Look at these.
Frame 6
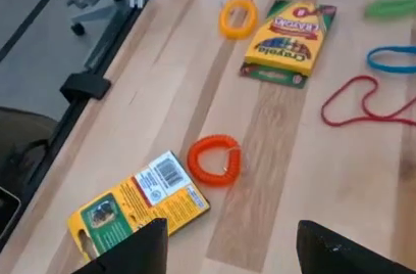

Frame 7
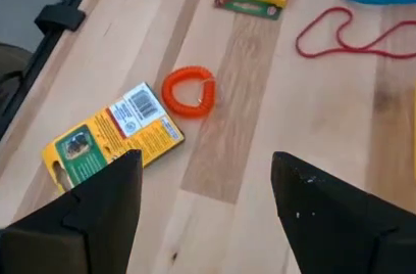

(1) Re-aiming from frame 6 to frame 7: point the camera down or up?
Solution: Down.
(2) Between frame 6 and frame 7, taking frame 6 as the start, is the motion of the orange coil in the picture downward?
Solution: No.
